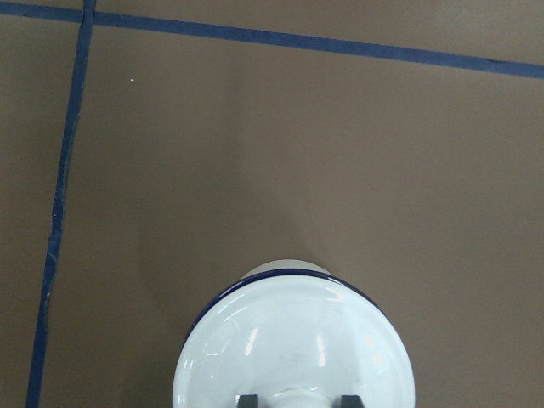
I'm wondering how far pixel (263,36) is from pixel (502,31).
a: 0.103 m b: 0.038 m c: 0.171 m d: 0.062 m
c

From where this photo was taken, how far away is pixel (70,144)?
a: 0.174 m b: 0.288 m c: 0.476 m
b

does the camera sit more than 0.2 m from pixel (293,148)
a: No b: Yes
b

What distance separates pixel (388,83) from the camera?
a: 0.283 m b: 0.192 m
a

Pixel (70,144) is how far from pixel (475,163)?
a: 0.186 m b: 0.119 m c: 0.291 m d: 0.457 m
c

